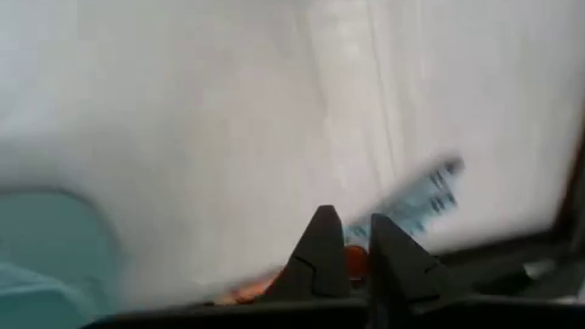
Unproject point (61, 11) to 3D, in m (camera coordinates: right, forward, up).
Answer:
(-0.095, 0.167, 0.063)

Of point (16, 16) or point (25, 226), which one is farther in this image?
point (25, 226)

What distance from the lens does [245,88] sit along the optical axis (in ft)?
0.653

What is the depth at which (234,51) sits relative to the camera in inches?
7.31

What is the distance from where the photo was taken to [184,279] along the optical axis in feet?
0.978

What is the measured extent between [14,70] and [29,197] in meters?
0.074

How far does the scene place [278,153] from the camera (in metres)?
0.229

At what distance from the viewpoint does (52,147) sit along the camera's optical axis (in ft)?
0.694

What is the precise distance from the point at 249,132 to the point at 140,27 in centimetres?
7.3

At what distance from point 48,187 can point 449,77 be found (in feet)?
0.751

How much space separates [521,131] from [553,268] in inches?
5.53

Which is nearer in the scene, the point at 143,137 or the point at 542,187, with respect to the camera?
the point at 143,137

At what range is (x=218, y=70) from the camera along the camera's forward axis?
19.1 centimetres

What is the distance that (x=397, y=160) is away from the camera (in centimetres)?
24.1

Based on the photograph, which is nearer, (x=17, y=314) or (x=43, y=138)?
(x=43, y=138)

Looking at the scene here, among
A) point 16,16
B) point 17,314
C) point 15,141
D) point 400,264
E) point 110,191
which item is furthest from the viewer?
point 17,314

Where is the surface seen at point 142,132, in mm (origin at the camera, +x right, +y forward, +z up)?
(-78, 211, 17)

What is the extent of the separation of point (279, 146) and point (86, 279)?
155mm

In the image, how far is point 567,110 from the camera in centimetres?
22.7

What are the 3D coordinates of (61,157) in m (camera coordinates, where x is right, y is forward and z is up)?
(-0.122, 0.216, 0.004)

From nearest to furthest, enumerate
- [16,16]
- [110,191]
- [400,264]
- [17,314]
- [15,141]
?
[400,264] < [16,16] < [15,141] < [110,191] < [17,314]

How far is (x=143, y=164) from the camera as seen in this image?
225 mm

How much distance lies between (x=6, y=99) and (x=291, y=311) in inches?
8.18
